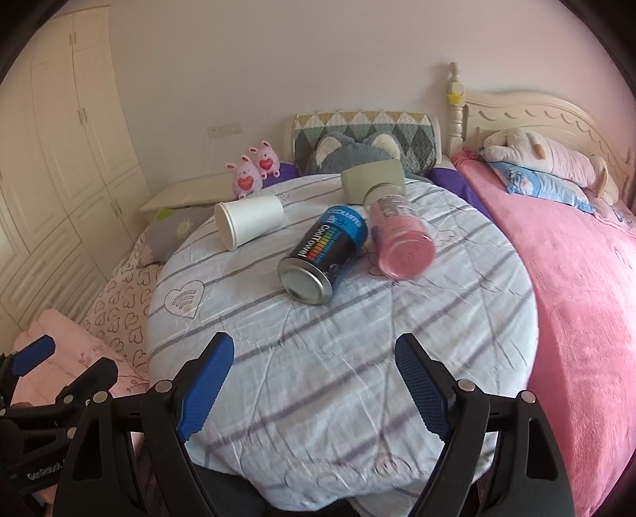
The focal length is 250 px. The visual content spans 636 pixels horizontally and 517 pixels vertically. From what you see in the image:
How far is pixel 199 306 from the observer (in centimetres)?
27.7

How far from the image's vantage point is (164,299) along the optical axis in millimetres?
293

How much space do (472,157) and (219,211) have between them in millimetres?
1260

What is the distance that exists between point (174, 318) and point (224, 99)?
1.44m

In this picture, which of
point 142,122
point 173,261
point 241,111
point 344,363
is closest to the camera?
point 344,363

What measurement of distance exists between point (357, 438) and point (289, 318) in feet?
0.45

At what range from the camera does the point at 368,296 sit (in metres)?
0.26

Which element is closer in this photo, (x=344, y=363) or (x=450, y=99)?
(x=344, y=363)

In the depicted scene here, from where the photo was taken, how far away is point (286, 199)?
46.1 centimetres

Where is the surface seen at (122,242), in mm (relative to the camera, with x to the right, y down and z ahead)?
(-1528, -243, 1522)

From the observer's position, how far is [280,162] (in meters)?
1.09

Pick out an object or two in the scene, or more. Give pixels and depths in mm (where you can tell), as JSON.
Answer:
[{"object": "blue can", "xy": [324, 257], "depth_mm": 235}, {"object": "pink bottle", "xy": [400, 241], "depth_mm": 236}, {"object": "grey-green cup", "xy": [372, 177], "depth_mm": 370}, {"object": "pink bed", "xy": [576, 298]}]

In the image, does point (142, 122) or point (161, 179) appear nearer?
point (142, 122)

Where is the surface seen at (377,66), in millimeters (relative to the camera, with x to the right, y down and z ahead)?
(319, -1016, 859)

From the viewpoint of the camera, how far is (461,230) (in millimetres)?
327

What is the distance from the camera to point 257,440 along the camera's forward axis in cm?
16.2

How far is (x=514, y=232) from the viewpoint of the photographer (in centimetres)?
53.7

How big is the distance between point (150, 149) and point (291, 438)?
6.954ft
